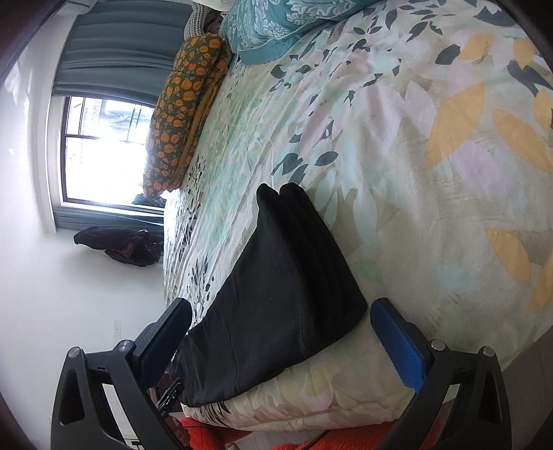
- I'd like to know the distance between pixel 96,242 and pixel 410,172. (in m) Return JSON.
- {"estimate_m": 3.19}
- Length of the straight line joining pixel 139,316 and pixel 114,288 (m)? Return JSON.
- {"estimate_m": 0.51}
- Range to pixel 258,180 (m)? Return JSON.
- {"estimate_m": 0.27}
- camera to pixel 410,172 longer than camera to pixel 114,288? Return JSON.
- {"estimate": false}
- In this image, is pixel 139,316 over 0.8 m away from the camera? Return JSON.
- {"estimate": true}
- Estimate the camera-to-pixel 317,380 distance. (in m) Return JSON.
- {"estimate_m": 0.13}
